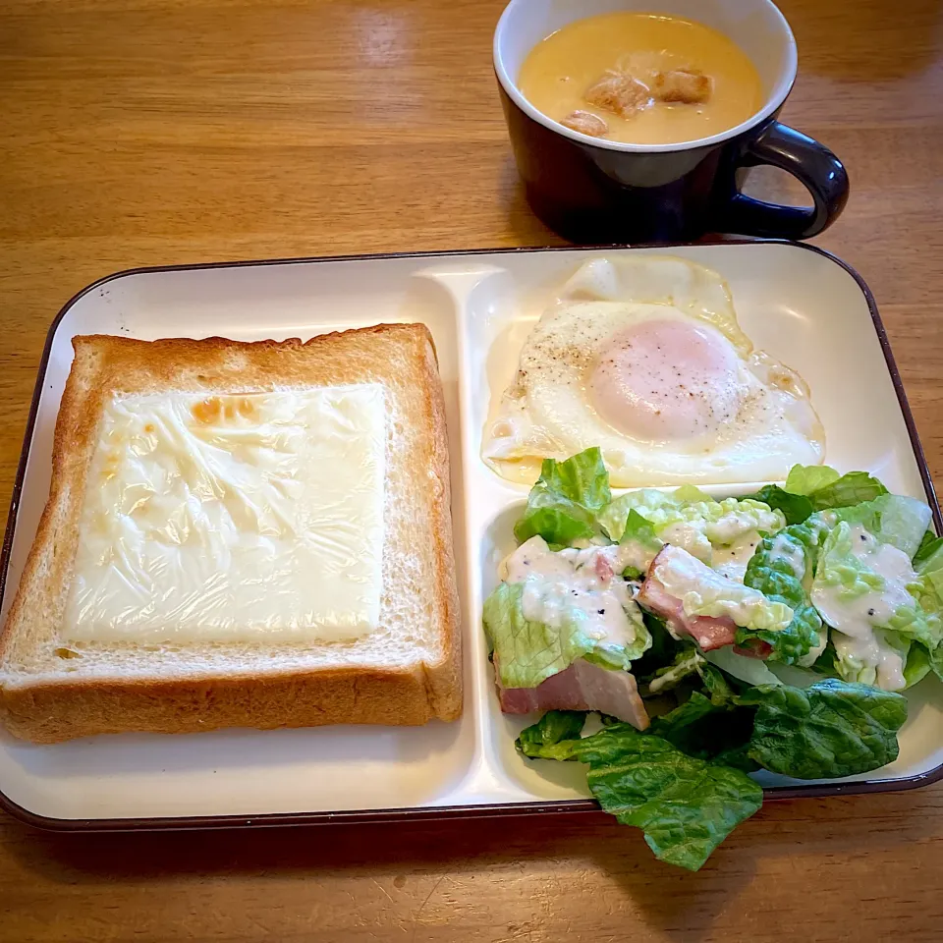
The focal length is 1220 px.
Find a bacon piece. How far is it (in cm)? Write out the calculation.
Location: (580, 693)
Edge pixels: (499, 692), (640, 697)
Apparent size = sqrt((640 - 499)^2 + (697 - 692)^2) = 141 px
Physical size: about 3.7 cm
Distance = focal length * physical size / apparent size = 1220 * 3.7 / 141 = 32.0 cm
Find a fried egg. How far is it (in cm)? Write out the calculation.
Location: (650, 385)
Edge pixels: (521, 367), (812, 409)
Apparent size = sqrt((812 - 521)^2 + (409 - 367)^2) = 294 px
Physical size: about 9.3 cm
Distance = focal length * physical size / apparent size = 1220 * 9.3 / 294 = 38.6 cm
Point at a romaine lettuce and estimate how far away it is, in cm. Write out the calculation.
Location: (666, 793)
Edge pixels: (576, 746), (735, 826)
Apparent size = sqrt((735 - 576)^2 + (826 - 746)^2) = 178 px
Physical size: about 4.4 cm
Distance = focal length * physical size / apparent size = 1220 * 4.4 / 178 = 30.2 cm
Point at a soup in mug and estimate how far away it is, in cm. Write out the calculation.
Location: (641, 80)
Edge pixels: (522, 72), (761, 87)
Apparent size = sqrt((761 - 522)^2 + (87 - 72)^2) = 239 px
Physical size: about 8.0 cm
Distance = focal length * physical size / apparent size = 1220 * 8.0 / 239 = 40.8 cm
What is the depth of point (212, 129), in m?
0.467
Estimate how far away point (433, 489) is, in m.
0.360
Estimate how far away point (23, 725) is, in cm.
33.0
